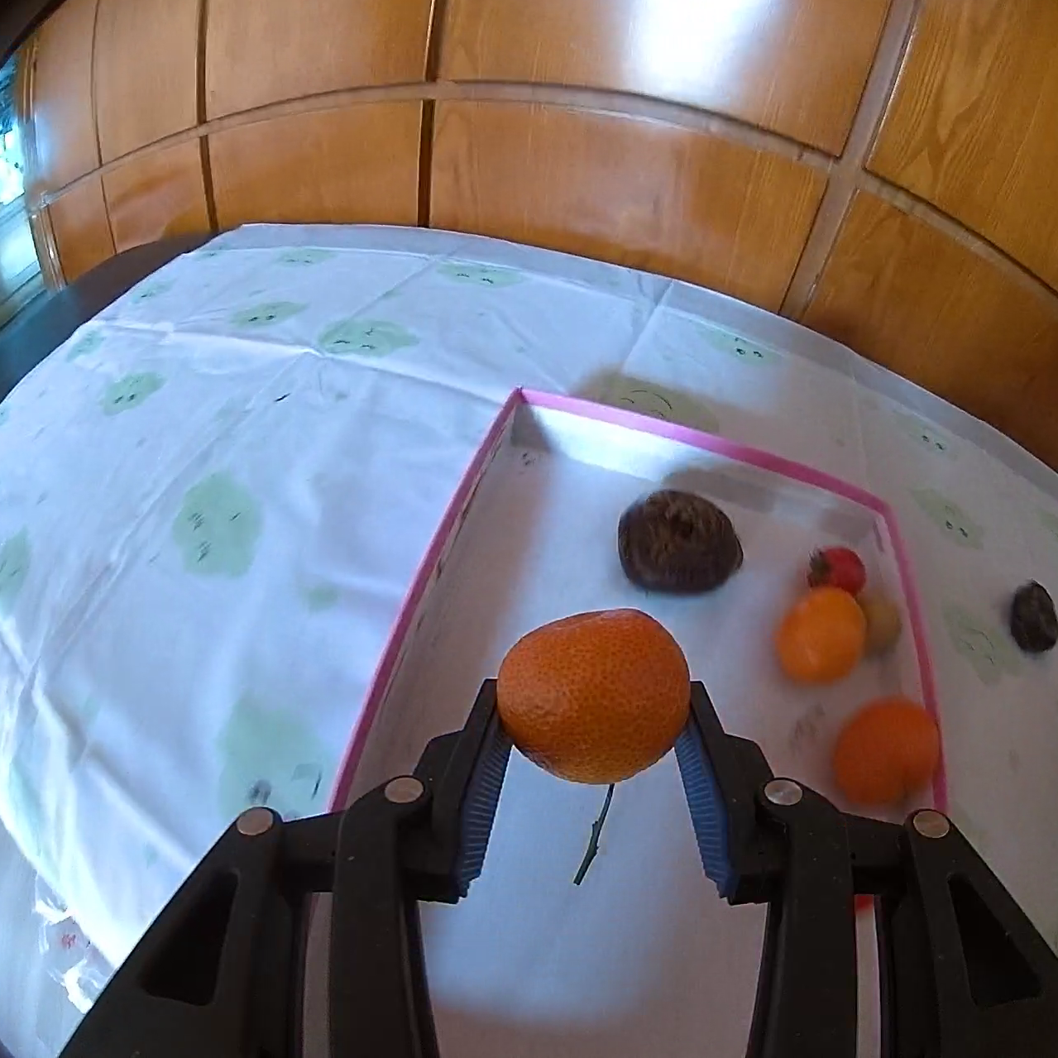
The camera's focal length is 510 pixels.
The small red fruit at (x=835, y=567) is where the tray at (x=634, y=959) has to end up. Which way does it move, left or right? Right.
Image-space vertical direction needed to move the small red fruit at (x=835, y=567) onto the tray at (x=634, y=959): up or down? Down.
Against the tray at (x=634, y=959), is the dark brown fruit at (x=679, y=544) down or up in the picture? Up.
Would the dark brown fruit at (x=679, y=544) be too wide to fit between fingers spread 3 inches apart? No.
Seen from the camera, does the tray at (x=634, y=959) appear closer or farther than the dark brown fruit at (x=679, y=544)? Closer.
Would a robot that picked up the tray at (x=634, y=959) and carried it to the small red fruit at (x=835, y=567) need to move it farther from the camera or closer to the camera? Farther.
